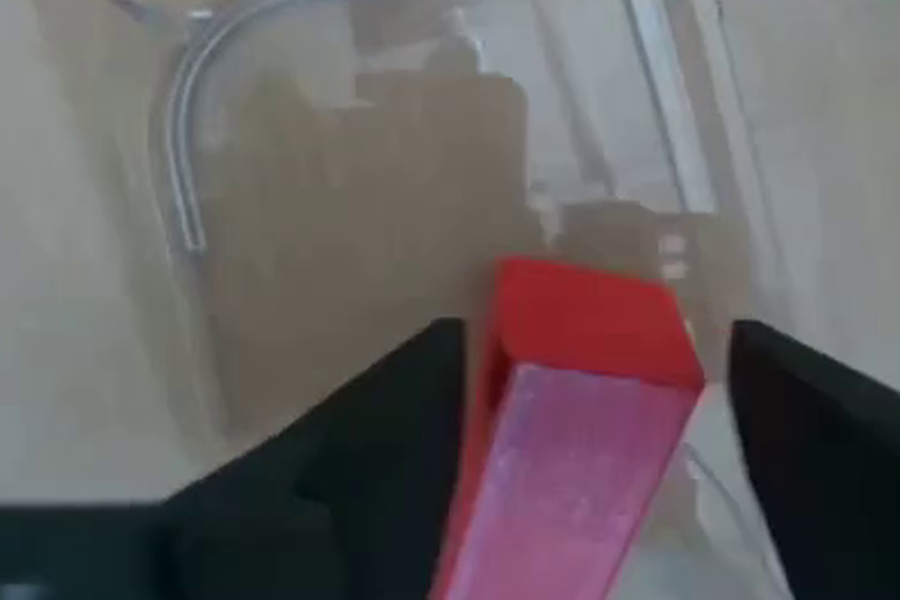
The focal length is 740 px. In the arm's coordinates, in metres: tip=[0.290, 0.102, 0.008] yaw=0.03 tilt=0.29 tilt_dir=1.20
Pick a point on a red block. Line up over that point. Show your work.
Red block: at (566, 427)
Going straight down, the gripper lands at: (598, 349)
Gap right in the image ≈ -0.006 m
Gap up in the image ≈ -0.007 m
Image right, in the arm's axes = (cos(yaw), sin(yaw)) = (cos(0.03), sin(0.03)) = (1.000, 0.030)
Image up, in the arm's axes = (-sin(yaw), cos(yaw)) = (-0.030, 1.000)
Move = gap right × image right + gap up × image up = -0.006 × (1.000, 0.030) + (-0.007) × (-0.030, 1.000) = (-0.006, -0.007) m
New position = tip + move = (0.290, 0.102) + (-0.006, -0.007) = (0.284, 0.095) m
Length of the move = √((-0.006)² + (-0.007)²) = 0.009 m
Lined up before the move (within 0.02 m)? 0.009 < 0.02, so yes
